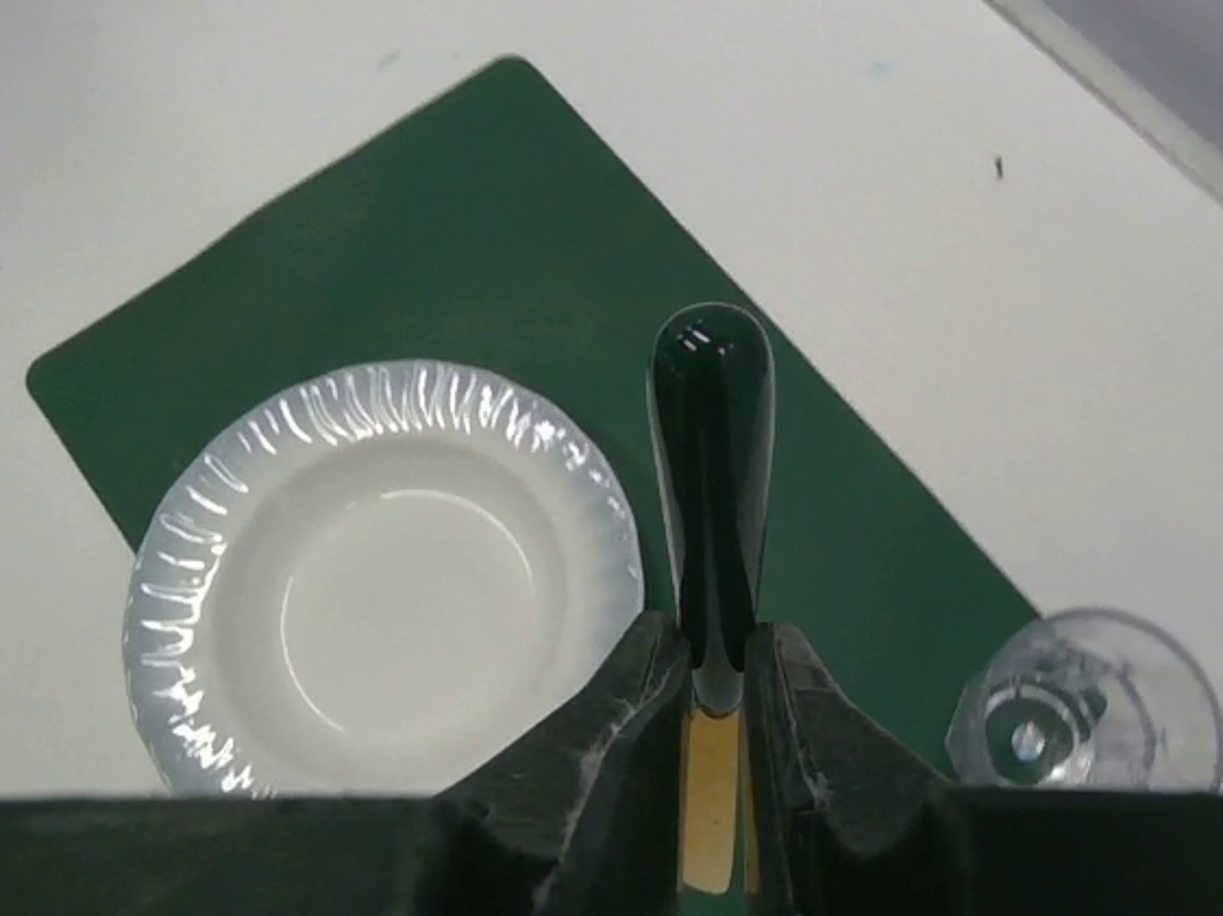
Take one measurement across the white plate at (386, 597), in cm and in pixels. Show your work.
Actual size: about 21.0 cm
Edge pixels: (132, 580), (641, 573)
Size in the image = sqrt((641 - 132)^2 + (580 - 573)^2) = 509 px
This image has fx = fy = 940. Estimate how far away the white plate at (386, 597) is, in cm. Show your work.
Depth = focal length * actual size / size in the image = 940 * 21.0 / 509 = 38.8 cm
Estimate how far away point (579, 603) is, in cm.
38.4
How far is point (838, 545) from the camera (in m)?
0.423
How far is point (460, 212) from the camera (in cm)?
47.1
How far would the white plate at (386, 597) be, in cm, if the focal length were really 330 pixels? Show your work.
Depth = focal length * actual size / size in the image = 330 * 21.0 / 509 = 13.6 cm
